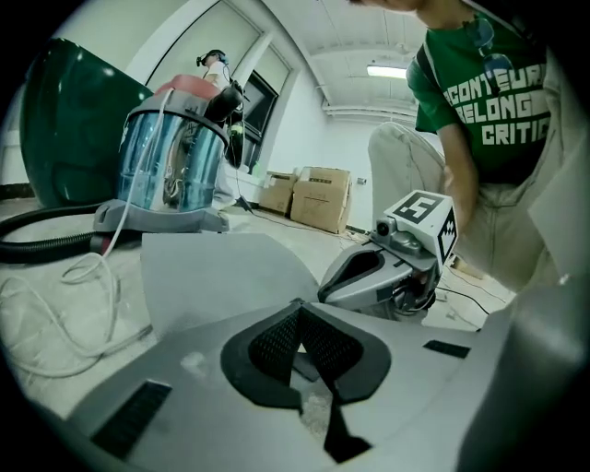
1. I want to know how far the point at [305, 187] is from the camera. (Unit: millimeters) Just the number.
1489
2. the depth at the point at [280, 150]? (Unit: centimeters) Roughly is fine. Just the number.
189
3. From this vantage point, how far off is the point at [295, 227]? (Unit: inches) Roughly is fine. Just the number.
46
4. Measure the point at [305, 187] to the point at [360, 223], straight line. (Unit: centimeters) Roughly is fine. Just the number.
172
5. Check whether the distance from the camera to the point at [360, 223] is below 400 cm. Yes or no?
Yes
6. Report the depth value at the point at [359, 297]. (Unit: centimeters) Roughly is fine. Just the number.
13
